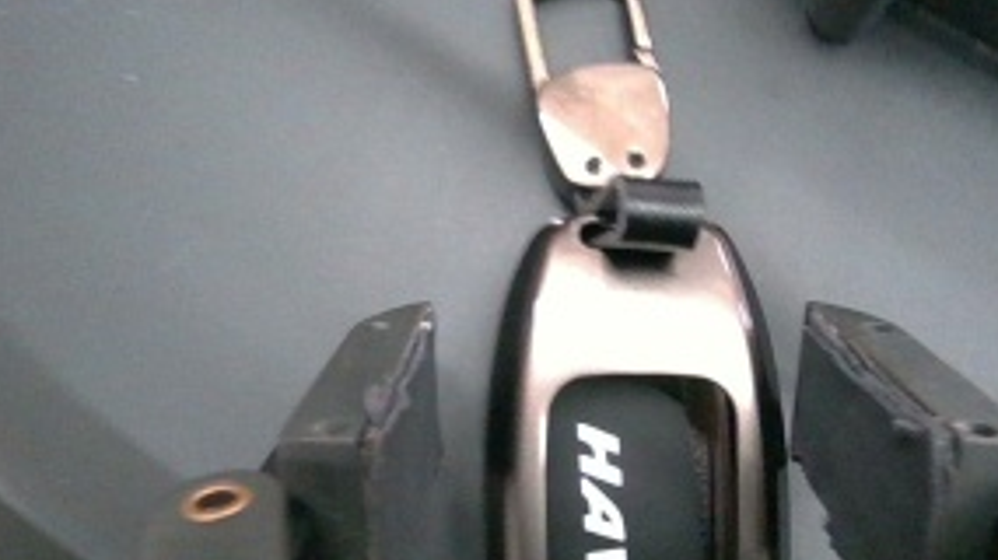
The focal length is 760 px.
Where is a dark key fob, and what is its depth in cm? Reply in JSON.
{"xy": [639, 432], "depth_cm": 9.0}
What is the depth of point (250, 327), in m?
0.122
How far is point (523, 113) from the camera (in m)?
0.129
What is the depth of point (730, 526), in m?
0.087
